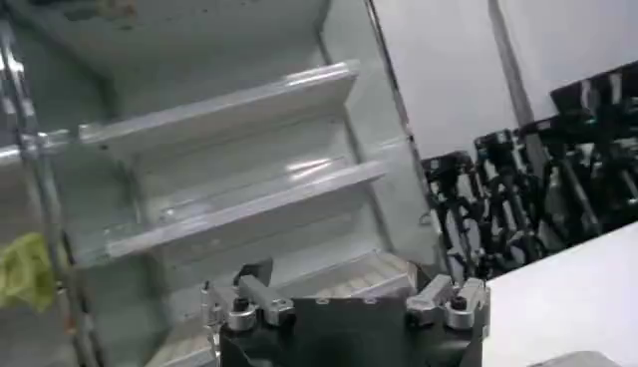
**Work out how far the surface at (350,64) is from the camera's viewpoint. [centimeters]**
109.7 cm.

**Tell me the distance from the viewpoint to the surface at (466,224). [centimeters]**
It's roughly 121.5 cm from the lens.

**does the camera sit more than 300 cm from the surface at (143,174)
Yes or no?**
no

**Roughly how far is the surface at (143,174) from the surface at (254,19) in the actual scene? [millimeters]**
746 mm

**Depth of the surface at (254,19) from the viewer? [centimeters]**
Looks like 125.7 cm.

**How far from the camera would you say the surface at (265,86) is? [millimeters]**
Depth: 1060 mm.

